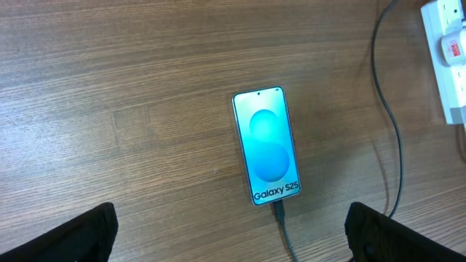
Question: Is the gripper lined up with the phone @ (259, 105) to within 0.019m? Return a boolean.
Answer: false

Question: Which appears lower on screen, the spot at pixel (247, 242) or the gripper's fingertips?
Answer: the spot at pixel (247, 242)

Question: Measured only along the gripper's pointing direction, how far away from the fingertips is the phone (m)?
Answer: about 0.214m

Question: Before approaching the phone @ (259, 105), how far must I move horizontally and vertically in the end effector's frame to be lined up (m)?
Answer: 0.033m right, 0.030m down

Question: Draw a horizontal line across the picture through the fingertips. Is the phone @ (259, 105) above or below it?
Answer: above

